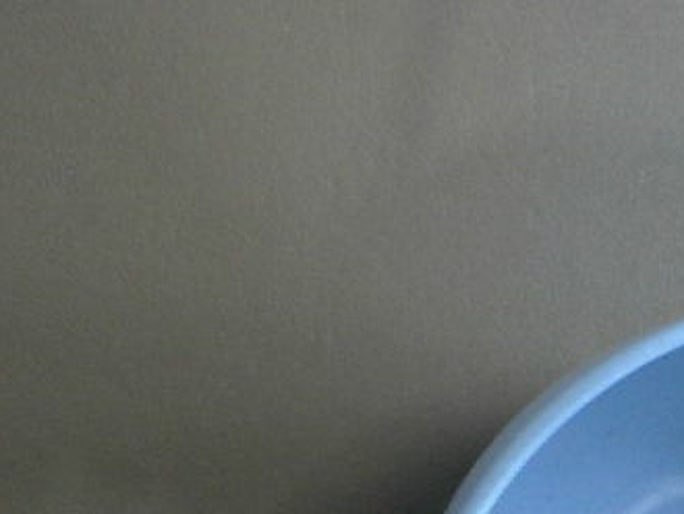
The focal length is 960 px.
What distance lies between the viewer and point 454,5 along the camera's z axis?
0.22 metres

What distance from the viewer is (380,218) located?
0.22 metres

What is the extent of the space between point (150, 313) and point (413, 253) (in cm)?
6.1

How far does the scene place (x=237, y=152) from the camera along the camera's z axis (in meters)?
0.22

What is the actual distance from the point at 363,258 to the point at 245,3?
0.06m

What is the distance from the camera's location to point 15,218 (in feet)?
0.69

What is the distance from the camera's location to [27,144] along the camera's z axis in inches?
8.31

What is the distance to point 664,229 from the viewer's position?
22.7cm

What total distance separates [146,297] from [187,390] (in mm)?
23

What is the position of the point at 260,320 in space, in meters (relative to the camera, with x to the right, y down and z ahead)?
(-0.018, 0.014, 0.218)

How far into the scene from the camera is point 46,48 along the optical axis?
0.21m

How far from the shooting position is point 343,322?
0.22 m

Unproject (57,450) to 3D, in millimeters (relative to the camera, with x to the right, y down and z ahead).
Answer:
(-62, 42, 213)

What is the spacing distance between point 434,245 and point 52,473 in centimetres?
9.8

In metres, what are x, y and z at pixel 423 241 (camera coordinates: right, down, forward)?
(0.019, -0.004, 0.221)

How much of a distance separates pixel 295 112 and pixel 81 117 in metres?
0.05

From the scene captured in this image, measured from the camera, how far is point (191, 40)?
0.21 m
